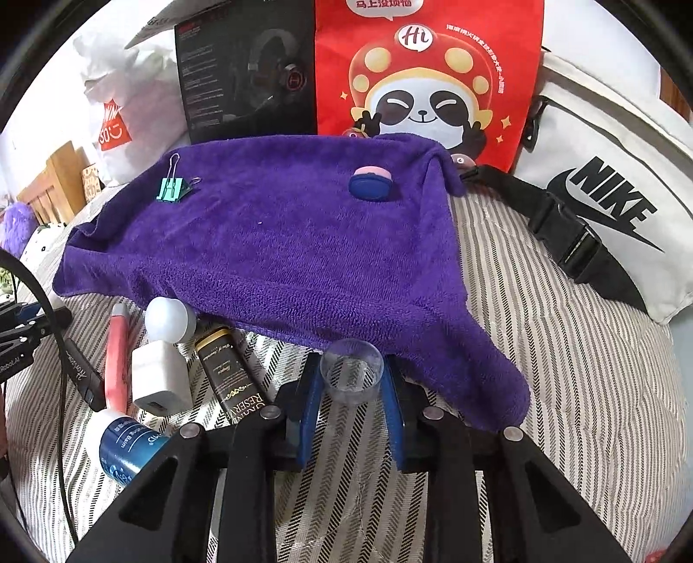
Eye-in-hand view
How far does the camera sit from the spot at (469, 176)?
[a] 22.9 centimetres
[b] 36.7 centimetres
[a]
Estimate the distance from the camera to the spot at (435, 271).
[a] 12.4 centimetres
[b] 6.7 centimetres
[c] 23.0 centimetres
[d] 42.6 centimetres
[a]
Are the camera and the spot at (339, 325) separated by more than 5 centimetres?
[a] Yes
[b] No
[a]
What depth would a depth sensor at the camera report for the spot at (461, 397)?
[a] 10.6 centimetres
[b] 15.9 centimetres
[a]
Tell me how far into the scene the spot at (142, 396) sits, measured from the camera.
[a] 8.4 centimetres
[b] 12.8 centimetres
[a]
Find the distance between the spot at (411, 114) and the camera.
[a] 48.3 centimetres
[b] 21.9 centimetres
[b]
